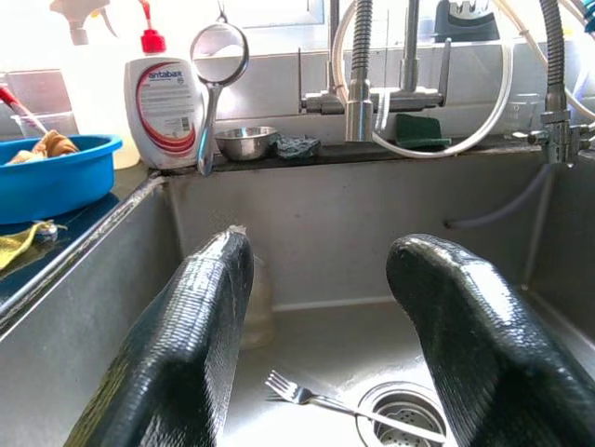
(1) Cropping away the half of the image without the plastic bottle @ (162, 93), which half would be kept, left or right?
Solution: left
(2) Which vertical line of a 3x3 composition grid lies closer to the plastic bottle @ (162, 93): right or left?
Solution: left
